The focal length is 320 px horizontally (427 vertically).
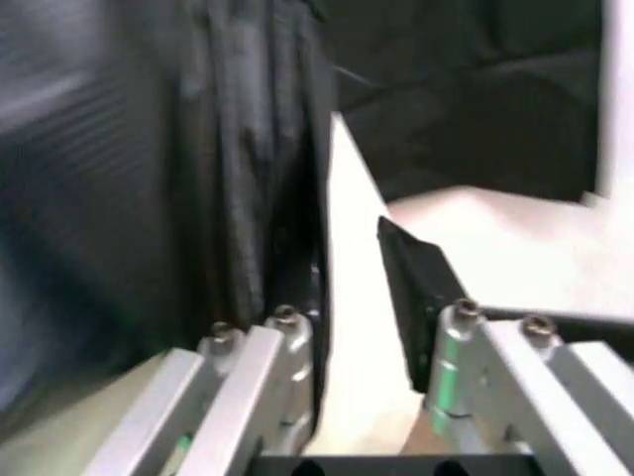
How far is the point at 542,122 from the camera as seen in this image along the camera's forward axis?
335mm

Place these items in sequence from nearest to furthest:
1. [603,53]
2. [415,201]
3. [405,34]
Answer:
[603,53], [405,34], [415,201]

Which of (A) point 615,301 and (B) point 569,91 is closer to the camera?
(B) point 569,91

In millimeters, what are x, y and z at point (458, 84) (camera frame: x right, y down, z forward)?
(167, -136, 371)

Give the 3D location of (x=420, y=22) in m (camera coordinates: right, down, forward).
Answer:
(0.123, -0.188, 0.368)

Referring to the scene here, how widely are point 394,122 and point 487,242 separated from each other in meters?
0.189

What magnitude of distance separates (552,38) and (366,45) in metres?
0.193

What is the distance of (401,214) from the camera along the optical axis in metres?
0.509

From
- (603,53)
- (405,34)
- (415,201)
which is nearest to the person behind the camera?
(603,53)

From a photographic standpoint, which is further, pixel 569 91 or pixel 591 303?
pixel 591 303

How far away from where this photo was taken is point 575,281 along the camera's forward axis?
42.3 centimetres

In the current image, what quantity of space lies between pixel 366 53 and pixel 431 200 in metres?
0.186

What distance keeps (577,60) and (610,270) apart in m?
0.219

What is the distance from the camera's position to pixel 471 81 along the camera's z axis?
36.1cm

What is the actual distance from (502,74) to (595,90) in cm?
8.0

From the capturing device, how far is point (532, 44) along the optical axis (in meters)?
0.314

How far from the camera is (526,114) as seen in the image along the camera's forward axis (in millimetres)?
341

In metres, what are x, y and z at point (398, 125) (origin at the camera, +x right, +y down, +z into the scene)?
(0.112, -0.114, 0.423)

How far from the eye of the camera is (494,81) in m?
0.347

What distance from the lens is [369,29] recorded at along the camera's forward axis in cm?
39.3

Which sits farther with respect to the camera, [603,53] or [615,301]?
[615,301]

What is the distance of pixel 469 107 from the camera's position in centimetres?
37.3

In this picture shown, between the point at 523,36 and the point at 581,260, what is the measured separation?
236 mm
